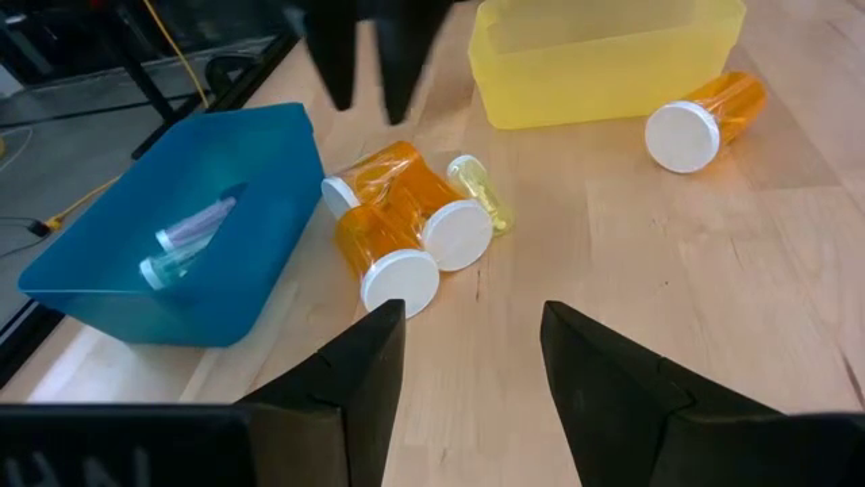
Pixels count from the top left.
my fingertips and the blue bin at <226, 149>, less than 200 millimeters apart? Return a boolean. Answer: false
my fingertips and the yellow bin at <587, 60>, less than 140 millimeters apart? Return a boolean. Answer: false
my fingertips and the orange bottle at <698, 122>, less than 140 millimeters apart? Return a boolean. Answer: false
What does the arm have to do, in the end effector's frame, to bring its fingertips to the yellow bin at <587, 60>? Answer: 95 millimeters right / 75 millimeters up / 236 millimeters forward
